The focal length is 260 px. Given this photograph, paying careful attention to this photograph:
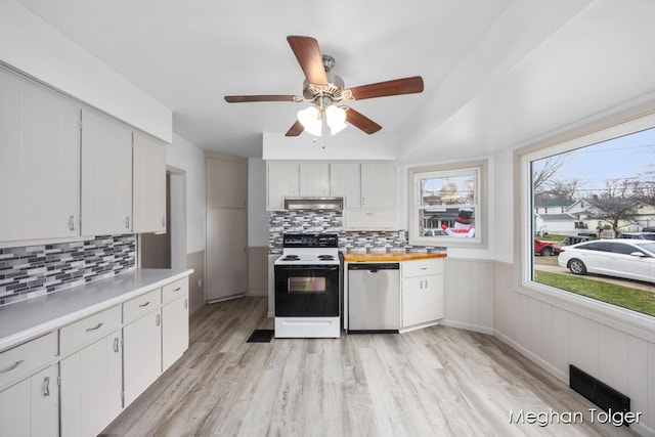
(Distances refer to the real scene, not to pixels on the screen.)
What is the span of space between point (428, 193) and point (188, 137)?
3.33 m

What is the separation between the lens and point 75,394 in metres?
1.38

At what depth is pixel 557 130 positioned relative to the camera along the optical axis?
2.29m

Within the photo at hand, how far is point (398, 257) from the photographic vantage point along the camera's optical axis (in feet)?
10.2

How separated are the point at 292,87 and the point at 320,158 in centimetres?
132

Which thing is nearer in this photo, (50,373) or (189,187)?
(50,373)

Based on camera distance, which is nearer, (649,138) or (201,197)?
(649,138)

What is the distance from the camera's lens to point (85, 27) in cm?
151

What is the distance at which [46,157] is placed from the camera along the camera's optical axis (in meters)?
1.48

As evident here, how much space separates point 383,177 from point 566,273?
6.95 feet

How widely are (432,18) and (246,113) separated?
191cm

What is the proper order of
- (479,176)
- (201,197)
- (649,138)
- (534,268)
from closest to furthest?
(649,138), (534,268), (479,176), (201,197)

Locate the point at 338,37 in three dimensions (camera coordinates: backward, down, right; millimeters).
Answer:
(-1563, -1086, 64)

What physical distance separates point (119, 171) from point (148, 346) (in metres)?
1.35

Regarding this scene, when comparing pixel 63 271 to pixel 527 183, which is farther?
pixel 527 183

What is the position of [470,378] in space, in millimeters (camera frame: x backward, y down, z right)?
(-2242, 1373, 1228)

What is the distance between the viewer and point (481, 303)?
3.18m

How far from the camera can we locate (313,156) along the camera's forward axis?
11.3 feet

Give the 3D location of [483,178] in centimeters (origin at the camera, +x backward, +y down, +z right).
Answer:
(-323, -49, 193)

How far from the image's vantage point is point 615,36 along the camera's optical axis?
3.50 ft

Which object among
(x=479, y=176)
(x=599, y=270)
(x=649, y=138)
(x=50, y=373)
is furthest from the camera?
(x=479, y=176)

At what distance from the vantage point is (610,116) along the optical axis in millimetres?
1833

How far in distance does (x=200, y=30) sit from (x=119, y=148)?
3.76 feet
